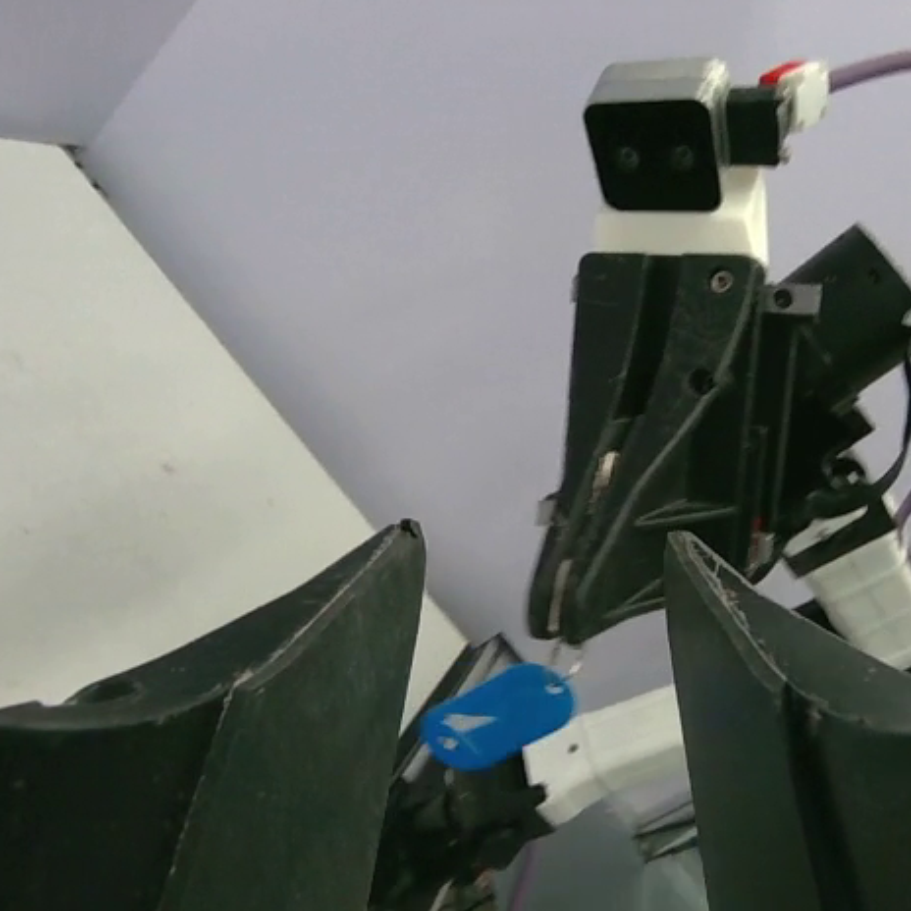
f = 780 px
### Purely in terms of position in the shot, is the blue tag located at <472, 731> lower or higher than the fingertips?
lower

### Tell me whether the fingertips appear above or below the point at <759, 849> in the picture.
above

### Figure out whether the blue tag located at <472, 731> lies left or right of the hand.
left

